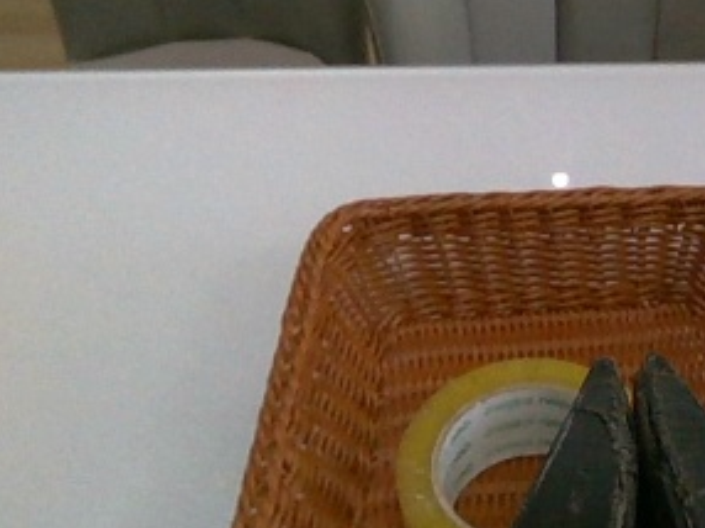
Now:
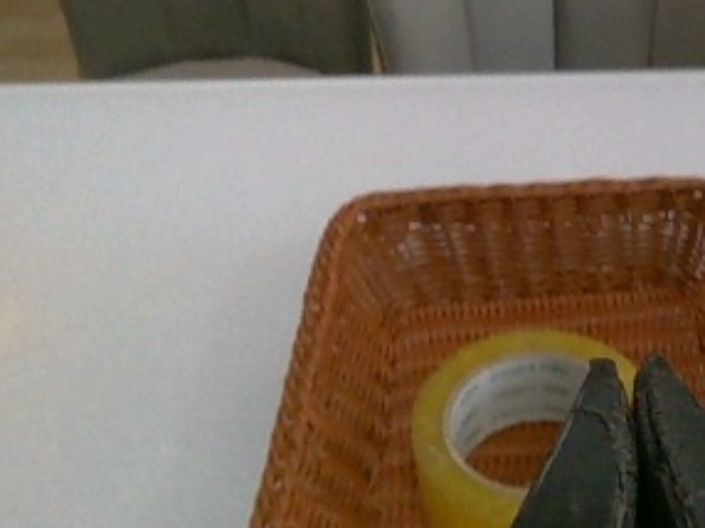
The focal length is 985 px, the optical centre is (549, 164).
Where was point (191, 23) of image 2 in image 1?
[180, 2]
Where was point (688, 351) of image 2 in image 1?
[698, 375]
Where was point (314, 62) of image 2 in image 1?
[307, 44]
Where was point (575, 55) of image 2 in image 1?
[578, 40]
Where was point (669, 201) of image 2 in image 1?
[678, 212]
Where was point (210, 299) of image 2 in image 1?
[186, 311]
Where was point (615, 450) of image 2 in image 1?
on the gripper
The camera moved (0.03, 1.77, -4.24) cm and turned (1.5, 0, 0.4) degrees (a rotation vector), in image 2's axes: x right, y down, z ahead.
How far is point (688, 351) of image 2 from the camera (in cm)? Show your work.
Same point in image 1: (698, 375)
Lens distortion: small
Corrected for the turn = (698, 375) rotated by (-1.5, 0, -0.4) degrees = (700, 401)
Parallax in y = 401 − 351 = 50 px
Pixels from centre = 401 − 164 = 237 px
Depth = (focal length × move down − pixels from centre × move ahead) / parallax = (985 × 1.77 − 237 × (-4.24)) / 50 = (1743.45 − (-1004.88)) / 50 = 2748.33 / 50 = 55.0 cm
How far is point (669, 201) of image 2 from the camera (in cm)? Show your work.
Same point in image 1: (678, 212)
Lens distortion: small
Corrected for the turn = (678, 212) rotated by (-1.5, 0, -0.4) degrees = (679, 237)
Parallax in y = 237 − 201 = 36 px
Pixels from centre = 237 − 164 = 73 px
Depth = (focal length × move down − pixels from centre × move ahead) / parallax = (985 × 1.77 − 73 × (-4.24)) / 36 = (1743.45 − (-309.52)) / 36 = 2052.97 / 36 = 57.0 cm
